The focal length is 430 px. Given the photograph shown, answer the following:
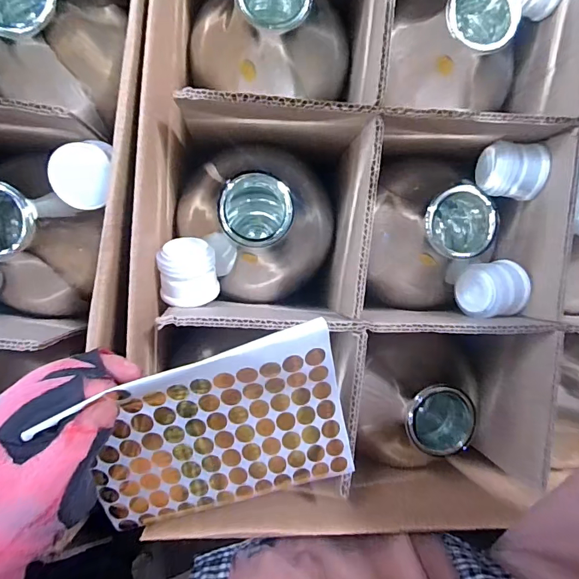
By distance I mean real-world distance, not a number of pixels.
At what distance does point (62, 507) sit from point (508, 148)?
1.219 feet

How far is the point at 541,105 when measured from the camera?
1.125ft

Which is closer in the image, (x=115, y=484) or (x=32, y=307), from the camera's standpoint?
(x=115, y=484)

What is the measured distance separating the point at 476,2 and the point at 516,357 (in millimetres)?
263

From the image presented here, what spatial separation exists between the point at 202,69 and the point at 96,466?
12.15 inches

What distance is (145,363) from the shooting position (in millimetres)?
302

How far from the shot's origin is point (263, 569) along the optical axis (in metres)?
0.298

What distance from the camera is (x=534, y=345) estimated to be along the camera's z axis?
0.325m

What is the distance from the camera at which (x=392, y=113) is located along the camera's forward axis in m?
0.292

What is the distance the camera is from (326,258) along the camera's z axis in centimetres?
38.0

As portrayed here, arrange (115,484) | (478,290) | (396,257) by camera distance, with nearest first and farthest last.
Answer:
(115,484)
(478,290)
(396,257)

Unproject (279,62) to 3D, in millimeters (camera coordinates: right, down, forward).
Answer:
(-8, -174, 331)

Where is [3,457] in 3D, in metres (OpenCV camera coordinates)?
(-0.143, 0.084, 0.215)

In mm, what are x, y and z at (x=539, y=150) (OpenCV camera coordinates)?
(191, -106, 328)

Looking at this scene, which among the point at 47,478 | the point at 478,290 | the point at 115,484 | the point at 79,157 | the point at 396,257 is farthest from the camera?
the point at 396,257

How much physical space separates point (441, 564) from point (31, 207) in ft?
1.147

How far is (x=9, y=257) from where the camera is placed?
30.2cm

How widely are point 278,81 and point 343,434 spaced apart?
0.886 feet

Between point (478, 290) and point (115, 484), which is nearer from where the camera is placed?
point (115, 484)

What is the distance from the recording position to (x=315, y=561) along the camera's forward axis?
300 millimetres

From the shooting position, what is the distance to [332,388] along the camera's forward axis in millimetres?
261

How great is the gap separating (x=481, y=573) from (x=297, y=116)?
0.299m
